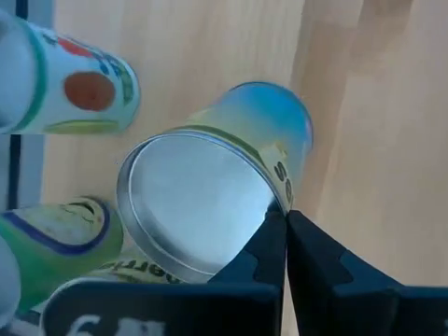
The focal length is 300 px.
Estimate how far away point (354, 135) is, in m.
0.334
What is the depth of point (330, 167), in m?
0.342
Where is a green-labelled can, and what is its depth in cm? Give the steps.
Location: (26, 248)
Opposite edges: (25, 208), (43, 300)
Span in pixels = sqrt((43 - 25)**2 + (300 - 208)**2) = 94 px
Real span ~ 5.8 cm
Depth = focal length * real span / span in pixels = 300 * 5.8 / 94 = 18.5 cm
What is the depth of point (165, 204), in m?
0.122
